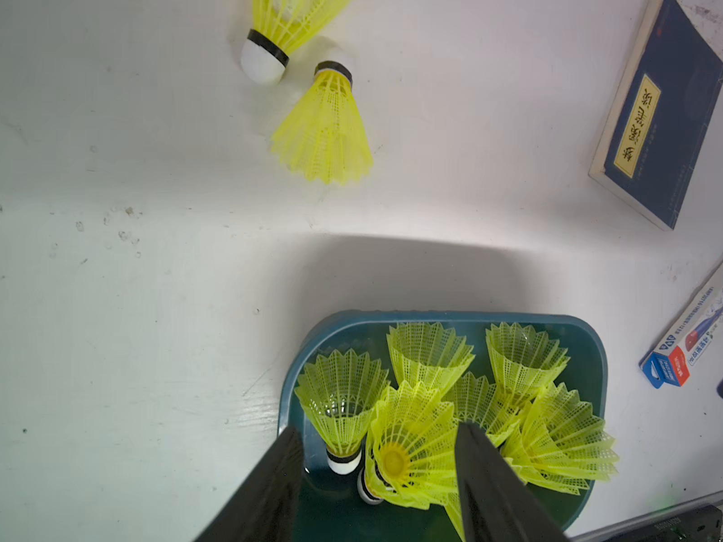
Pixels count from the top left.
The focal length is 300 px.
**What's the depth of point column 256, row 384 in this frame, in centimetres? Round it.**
~23 centimetres

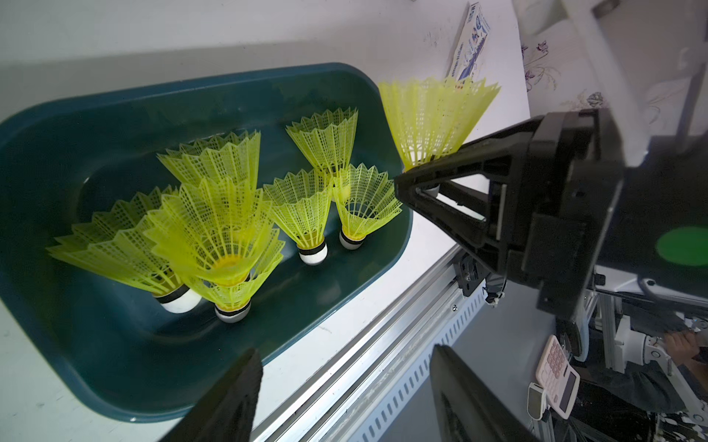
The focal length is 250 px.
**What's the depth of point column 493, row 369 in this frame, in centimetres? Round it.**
~47 centimetres

